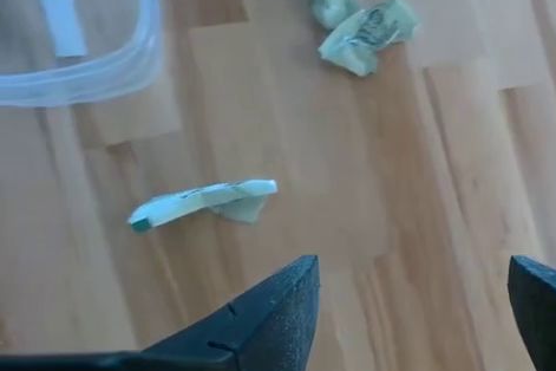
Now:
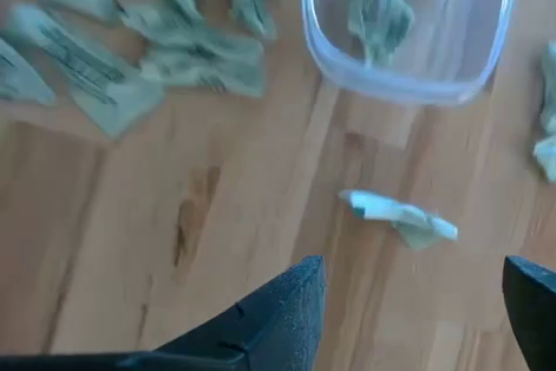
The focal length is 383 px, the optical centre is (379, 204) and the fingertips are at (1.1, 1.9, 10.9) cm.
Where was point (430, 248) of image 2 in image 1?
[263, 211]
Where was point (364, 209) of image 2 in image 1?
[147, 220]
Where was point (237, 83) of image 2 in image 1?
out of view
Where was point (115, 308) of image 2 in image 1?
out of view
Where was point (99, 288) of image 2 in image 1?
out of view
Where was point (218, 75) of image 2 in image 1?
out of view
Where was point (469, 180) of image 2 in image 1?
[271, 121]
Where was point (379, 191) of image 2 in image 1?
[177, 188]
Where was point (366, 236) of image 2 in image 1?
[194, 235]
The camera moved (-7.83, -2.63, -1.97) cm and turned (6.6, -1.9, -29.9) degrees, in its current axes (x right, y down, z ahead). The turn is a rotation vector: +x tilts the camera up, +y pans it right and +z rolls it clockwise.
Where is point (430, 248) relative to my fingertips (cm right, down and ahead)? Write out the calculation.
In image 1: (263, 211)
Lens distortion: small
Corrected for the turn = (263, 211) rotated by (-6.6, 1.9, 29.9) degrees = (277, 198)
Parallax in x = 277 - 430 = -153 px
Pixels from centre = 277 - 379 = -102 px
Depth = (focal length * move right - pixels from centre * move ahead) / parallax = (383 * (-7.83) - (-102) * (-1.97)) / (-153) = (-2998.89 - 200.94) / (-153) = -3199.83 / (-153) = 20.9 cm
Right of the camera = (x - centre x) * depth / focal length = (430 - 379) * 20.9 / 383 = 2.8 cm
Down from the camera = (y - centre y) * depth / focal length = (248 - 204) * 20.9 / 383 = 2.4 cm
Offset = (right, down, depth) - fingertips = (2.8, 2.4, 20.9) - (1.1, 1.9, 10.9) = (1.7, 0.5, 10.0) cm
Between the fingers? no
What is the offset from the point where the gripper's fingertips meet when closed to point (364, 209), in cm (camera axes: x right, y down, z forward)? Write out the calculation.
In image 1: (147, 220)
Lens distortion: small
Corrected for the turn = (147, 220) rotated by (-6.6, 1.9, 29.9) degrees = (176, 150)
Parallax in x = 176 - 364 = -188 px
Pixels from centre = 176 - 379 = -203 px
Depth = (focal length * move right - pixels from centre * move ahead) / parallax = (383 * (-7.83) - (-203) * (-1.97)) / (-188) = (-2998.89 - 399.91) / (-188) = -3398.8 / (-188) = 18.1 cm
Right of the camera = (x - centre x) * depth / focal length = (364 - 379) * 18.1 / 383 = -0.7 cm
Down from the camera = (y - centre y) * depth / focal length = (209 - 204) * 18.1 / 383 = 0.2 cm
Offset = (right, down, depth) - fingertips = (-0.7, 0.2, 18.1) - (1.1, 1.9, 10.9) = (-1.8, -1.7, 7.2) cm
Between the fingers? no
